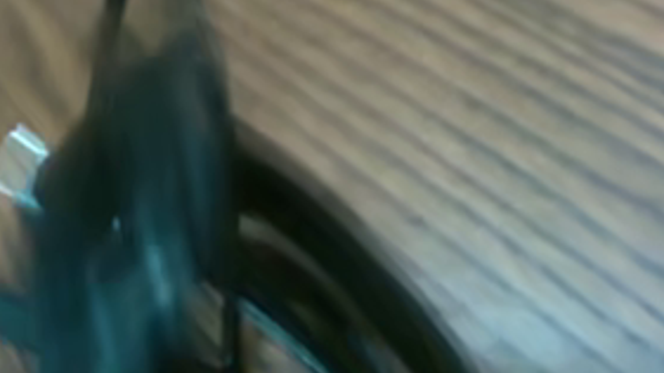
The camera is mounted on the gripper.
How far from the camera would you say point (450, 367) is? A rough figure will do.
Estimated at 16cm.
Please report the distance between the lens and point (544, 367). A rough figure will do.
Close to 16cm.
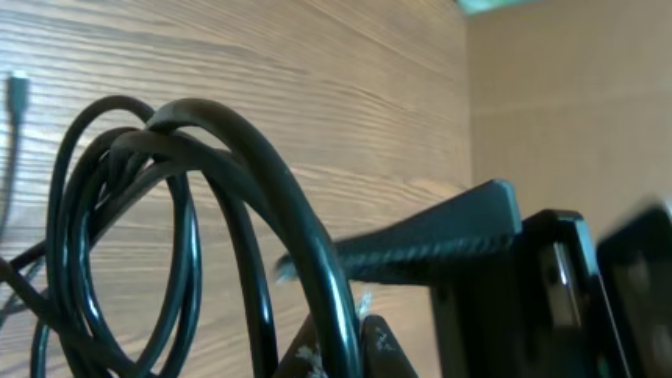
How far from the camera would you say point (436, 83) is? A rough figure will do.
Estimated at 91cm.
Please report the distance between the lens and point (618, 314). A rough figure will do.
Close to 14cm.
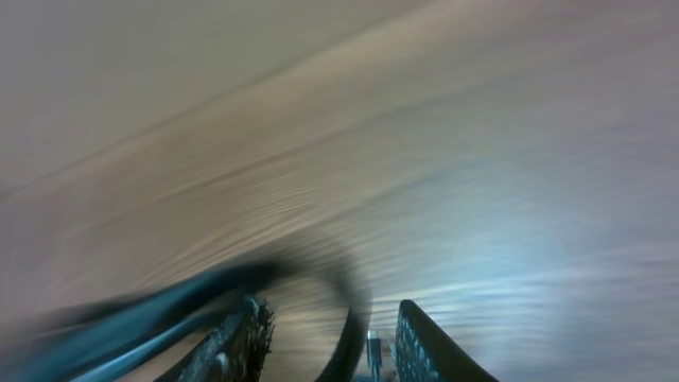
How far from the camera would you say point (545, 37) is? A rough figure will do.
Estimated at 37cm.
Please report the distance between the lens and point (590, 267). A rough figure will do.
Close to 28cm.
